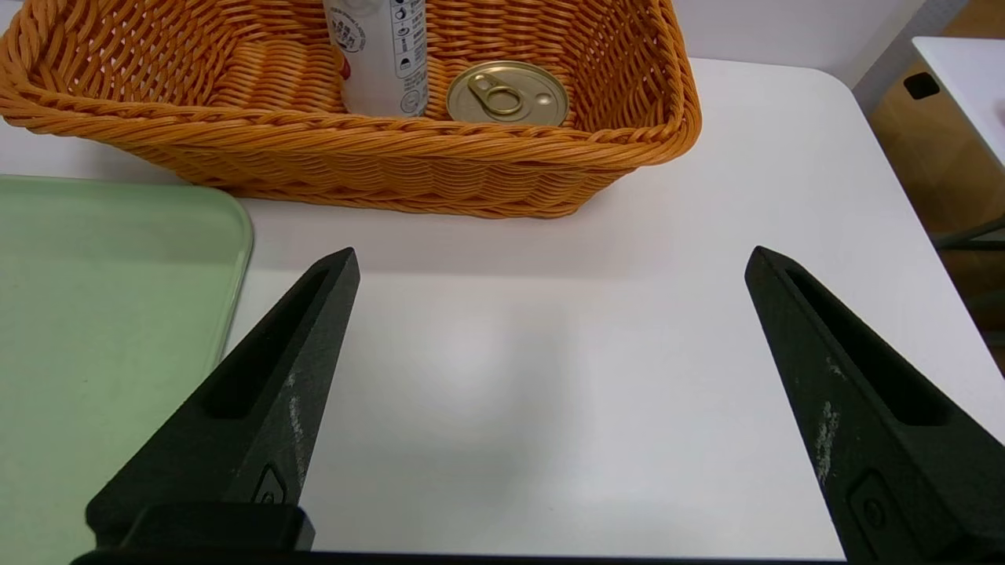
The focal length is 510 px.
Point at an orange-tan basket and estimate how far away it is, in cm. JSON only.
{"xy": [190, 81], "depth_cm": 29.6}
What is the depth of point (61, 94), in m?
0.198
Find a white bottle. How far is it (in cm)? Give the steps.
Location: (374, 26)
Endpoints: (345, 59), (425, 56)
Apparent size = sqrt((425 - 345)^2 + (59 - 56)^2) = 80 px
True size: about 4.1 cm
Depth = focal length * true size / apparent size = 510 * 4.1 / 80 = 26.1 cm
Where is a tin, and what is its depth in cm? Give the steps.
Location: (504, 92)
Endpoints: (448, 89), (568, 95)
Apparent size = sqrt((568 - 448)^2 + (95 - 89)^2) = 120 px
True size: about 6.7 cm
Depth = focal length * true size / apparent size = 510 * 6.7 / 120 = 28.5 cm
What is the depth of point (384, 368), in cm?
25.1
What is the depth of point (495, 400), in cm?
24.8
